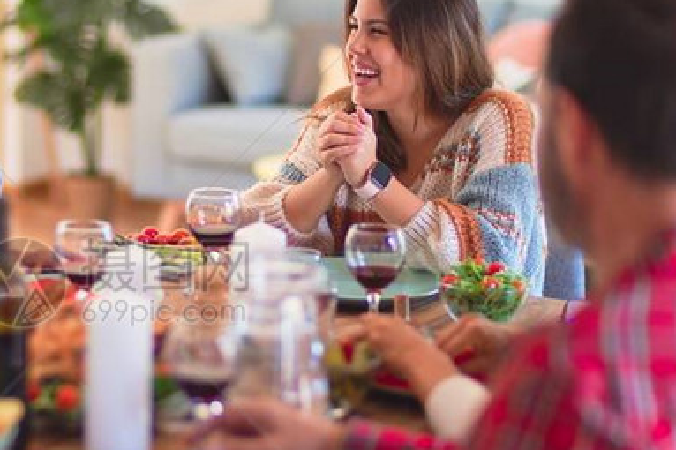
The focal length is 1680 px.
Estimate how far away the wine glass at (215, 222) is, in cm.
243.4
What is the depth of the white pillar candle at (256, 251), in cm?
218.6
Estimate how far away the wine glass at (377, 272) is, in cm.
214.3
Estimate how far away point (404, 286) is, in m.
2.465
